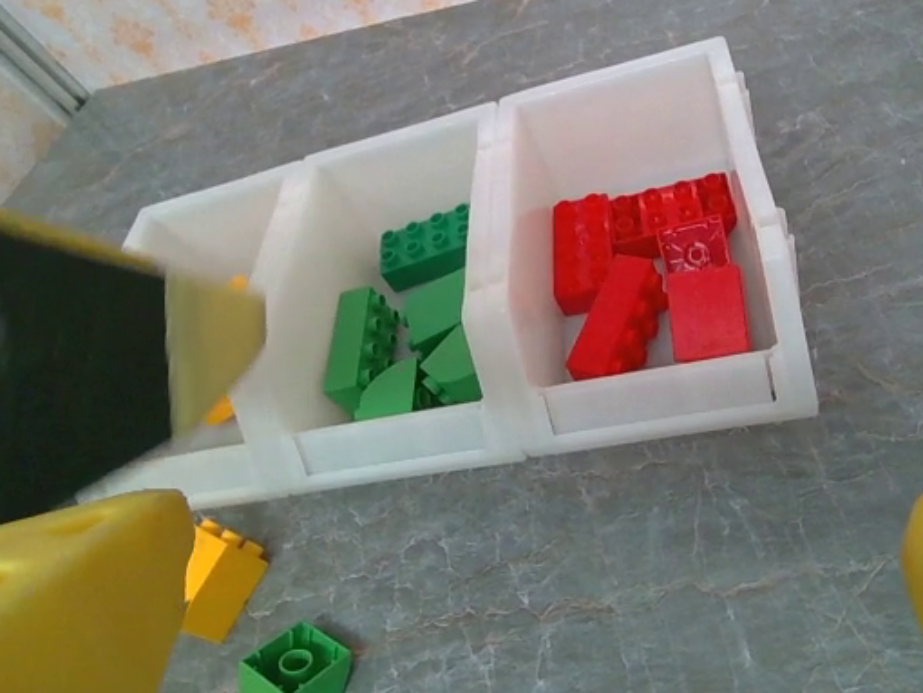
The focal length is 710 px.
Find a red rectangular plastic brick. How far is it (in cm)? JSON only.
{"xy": [619, 328], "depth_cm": 31.3}
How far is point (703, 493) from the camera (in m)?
0.29
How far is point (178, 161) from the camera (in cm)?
62.9
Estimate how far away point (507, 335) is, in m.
0.29
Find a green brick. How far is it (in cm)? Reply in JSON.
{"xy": [422, 252], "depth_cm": 40.6}
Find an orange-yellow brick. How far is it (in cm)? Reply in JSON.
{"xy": [225, 569], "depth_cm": 32.2}
